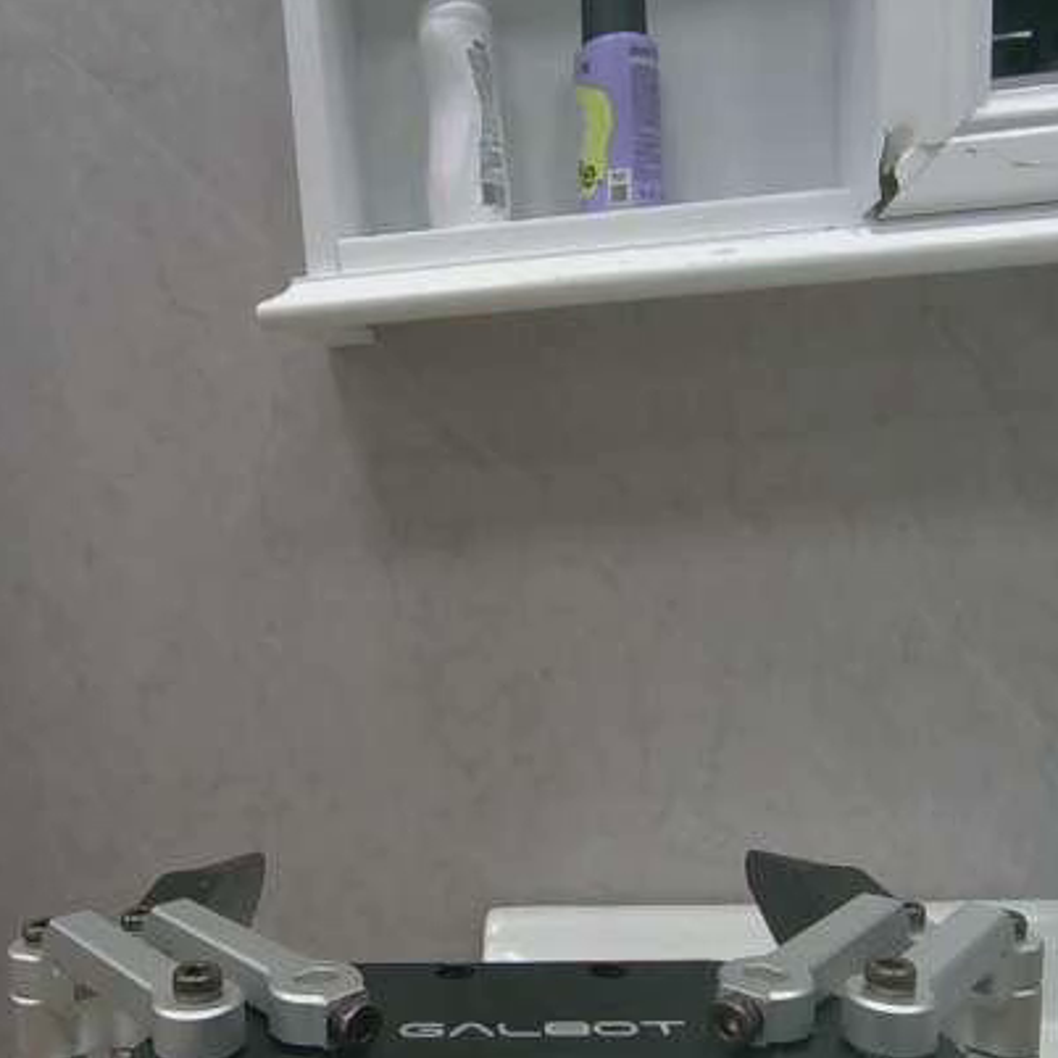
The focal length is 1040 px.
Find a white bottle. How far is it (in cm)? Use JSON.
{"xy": [456, 109], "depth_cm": 51.4}
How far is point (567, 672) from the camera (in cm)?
62.1
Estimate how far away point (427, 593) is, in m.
0.621
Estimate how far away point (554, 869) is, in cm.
64.5
